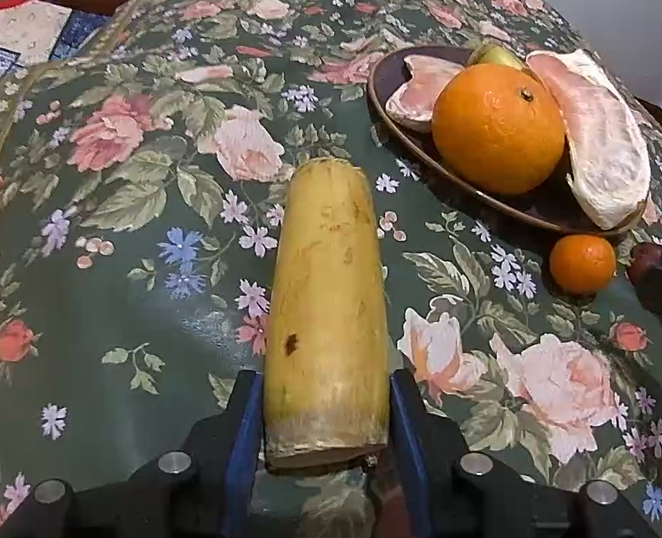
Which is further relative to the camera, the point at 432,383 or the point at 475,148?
the point at 475,148

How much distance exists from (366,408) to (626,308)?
0.536ft

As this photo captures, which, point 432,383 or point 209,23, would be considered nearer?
point 432,383

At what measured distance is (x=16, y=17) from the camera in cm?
55.1

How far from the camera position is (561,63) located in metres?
0.198

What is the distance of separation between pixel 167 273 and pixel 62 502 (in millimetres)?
92

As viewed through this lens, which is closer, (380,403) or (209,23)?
(380,403)

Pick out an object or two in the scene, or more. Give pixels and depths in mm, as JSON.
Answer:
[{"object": "green floral cloth", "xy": [84, 243], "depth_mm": 138}]

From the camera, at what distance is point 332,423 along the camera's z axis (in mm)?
102

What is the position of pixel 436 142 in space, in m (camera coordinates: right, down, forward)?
(0.050, -0.060, 0.192)

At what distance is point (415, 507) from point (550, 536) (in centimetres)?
2.8

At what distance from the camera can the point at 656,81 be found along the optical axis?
1608mm

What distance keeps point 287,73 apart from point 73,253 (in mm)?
174

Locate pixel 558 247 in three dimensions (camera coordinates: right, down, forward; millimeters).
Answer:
(105, -10, 179)

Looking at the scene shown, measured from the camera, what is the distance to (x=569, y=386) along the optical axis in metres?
0.150

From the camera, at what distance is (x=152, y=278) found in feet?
0.455

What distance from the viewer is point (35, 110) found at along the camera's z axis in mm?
207

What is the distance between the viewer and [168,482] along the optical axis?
7.0 cm
